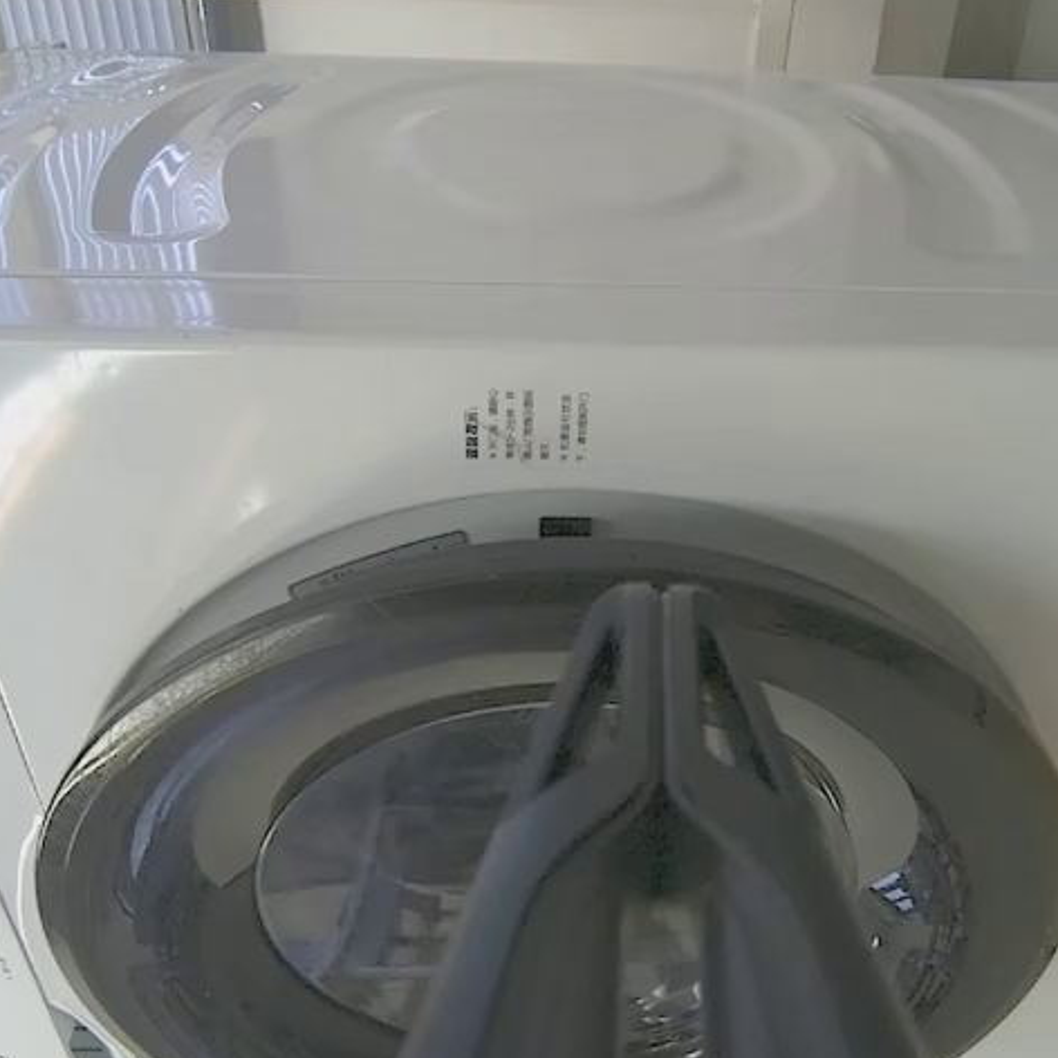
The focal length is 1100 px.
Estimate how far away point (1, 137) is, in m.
0.535
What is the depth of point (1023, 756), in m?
0.427
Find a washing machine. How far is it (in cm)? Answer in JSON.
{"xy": [173, 404], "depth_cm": 37.8}
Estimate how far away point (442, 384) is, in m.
0.377
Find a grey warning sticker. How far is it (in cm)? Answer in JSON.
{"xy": [523, 427], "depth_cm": 38.4}
